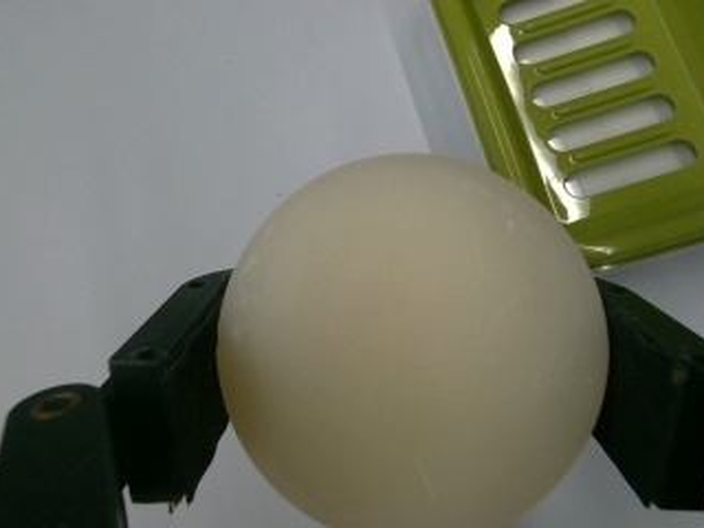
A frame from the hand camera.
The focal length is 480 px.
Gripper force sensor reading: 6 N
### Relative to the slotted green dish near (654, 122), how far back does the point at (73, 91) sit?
0.052 m

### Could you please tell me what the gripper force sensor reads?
It reads 6 N.

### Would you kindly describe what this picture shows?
A dark gripper holds a smooth, round, cream-coloured object above a pale surface, with part of a green slotted dish at the upper right.

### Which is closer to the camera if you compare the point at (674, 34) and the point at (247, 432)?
the point at (247, 432)

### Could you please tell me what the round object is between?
The two dark gripper fingers.

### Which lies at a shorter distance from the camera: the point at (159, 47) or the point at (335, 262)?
the point at (335, 262)

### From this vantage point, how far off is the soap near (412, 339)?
0.072 m

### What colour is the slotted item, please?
The slotted item is green.

